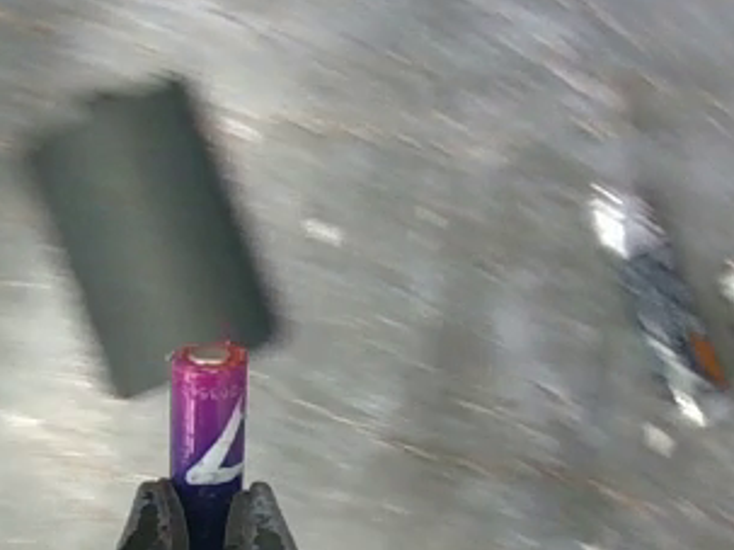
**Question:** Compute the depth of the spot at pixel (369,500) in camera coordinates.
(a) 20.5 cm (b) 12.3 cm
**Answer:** (a)

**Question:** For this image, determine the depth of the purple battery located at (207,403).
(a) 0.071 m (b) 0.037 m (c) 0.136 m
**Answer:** (c)

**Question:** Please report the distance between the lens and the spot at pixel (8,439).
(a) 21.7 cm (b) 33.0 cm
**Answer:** (a)

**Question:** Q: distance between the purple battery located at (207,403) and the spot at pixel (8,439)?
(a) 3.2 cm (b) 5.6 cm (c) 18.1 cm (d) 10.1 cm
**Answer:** (d)

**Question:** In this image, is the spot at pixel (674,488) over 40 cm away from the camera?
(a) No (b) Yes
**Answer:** (a)

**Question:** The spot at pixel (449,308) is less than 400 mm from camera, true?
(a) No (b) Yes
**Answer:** (b)

